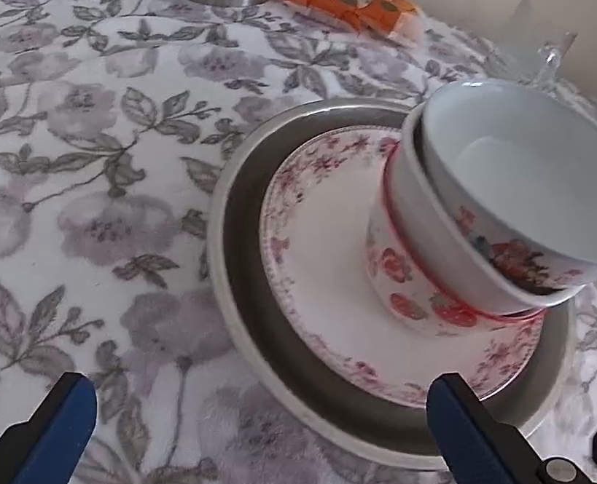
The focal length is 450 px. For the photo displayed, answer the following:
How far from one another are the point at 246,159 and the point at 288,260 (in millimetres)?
60

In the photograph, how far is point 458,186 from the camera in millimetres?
148

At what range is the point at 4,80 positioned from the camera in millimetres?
307

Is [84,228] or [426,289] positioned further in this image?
[84,228]

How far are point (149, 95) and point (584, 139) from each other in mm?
309

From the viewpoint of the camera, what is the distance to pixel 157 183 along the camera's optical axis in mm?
291

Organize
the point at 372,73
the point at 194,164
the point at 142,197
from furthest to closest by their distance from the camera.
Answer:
1. the point at 372,73
2. the point at 194,164
3. the point at 142,197

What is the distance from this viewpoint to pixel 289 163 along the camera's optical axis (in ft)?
0.816

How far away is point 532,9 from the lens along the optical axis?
1.352ft

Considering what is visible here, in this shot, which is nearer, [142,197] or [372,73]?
[142,197]

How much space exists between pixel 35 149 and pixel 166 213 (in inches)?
4.58

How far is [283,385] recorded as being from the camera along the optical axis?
181mm

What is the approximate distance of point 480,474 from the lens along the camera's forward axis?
0.263ft

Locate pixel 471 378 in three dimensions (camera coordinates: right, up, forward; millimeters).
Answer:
(94, -73, 222)

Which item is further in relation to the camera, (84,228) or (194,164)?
(194,164)

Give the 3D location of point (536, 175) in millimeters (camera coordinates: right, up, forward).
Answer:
(116, 33, 194)

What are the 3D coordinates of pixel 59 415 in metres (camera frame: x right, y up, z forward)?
(-0.053, -0.039, 0.084)

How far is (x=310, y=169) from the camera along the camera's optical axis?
265 mm

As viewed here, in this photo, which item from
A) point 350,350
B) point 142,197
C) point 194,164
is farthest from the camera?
point 194,164

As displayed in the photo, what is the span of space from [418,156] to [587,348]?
261 mm

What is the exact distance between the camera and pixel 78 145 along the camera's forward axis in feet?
0.954

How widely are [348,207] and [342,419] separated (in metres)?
0.134

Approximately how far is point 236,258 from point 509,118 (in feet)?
0.504
